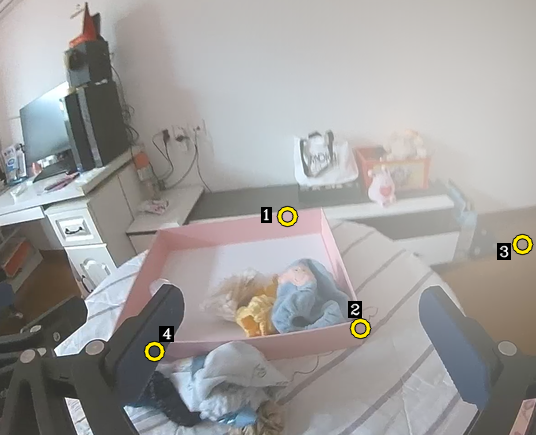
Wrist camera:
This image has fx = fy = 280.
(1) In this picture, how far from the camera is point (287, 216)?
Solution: 45.3 cm.
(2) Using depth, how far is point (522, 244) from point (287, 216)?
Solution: 174.4 cm.
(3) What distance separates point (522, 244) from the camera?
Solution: 121.7 cm.
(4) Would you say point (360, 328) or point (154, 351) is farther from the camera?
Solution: Point (360, 328).
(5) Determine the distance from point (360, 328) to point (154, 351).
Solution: 22.5 cm.
